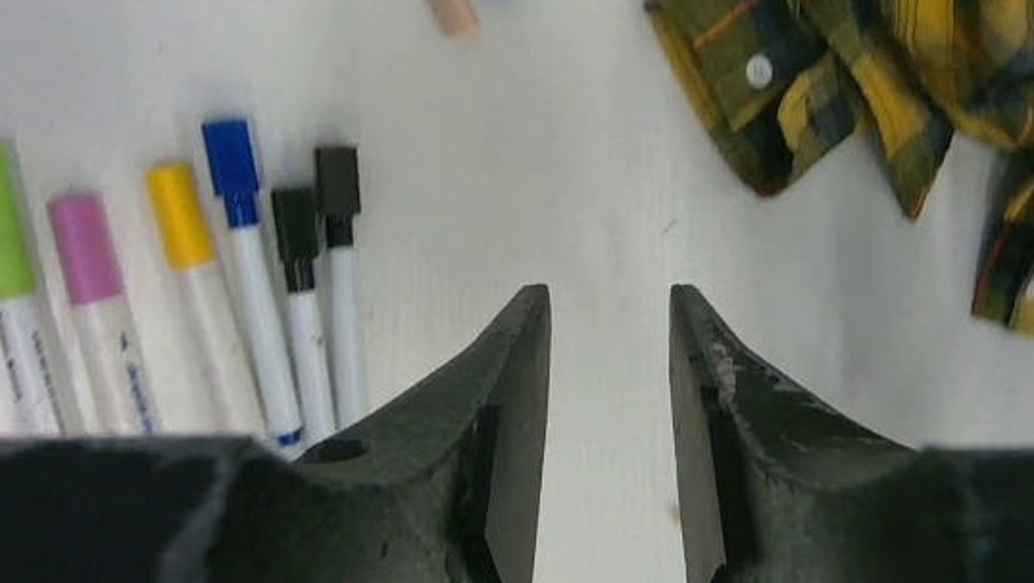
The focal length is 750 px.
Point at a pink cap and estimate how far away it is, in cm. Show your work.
Position in the image: (79, 222)
Edge pixels: (72, 195), (98, 300)
Span in pixels = √((98 − 72)² + (300 − 195)²) = 108 px
Physical span ≈ 3.0 cm
Depth = focal length × physical span ÷ span in pixels = 750 × 3.0 ÷ 108 = 20.8 cm
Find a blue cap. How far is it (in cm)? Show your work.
Position in the image: (229, 147)
Edge pixels: (223, 120), (244, 226)
Span in pixels = √((244 − 223)² + (226 − 120)²) = 108 px
Physical span ≈ 3.2 cm
Depth = focal length × physical span ÷ span in pixels = 750 × 3.2 ÷ 108 = 22.2 cm
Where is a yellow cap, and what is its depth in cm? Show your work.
Position in the image: (173, 189)
Edge pixels: (167, 163), (193, 264)
Span in pixels = √((193 − 167)² + (264 − 163)²) = 104 px
Physical span ≈ 3.0 cm
Depth = focal length × physical span ÷ span in pixels = 750 × 3.0 ÷ 104 = 21.6 cm
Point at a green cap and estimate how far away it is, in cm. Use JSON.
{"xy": [12, 262], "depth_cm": 20.2}
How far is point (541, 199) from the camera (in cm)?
28.4
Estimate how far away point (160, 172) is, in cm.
21.8
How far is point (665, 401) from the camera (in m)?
0.309
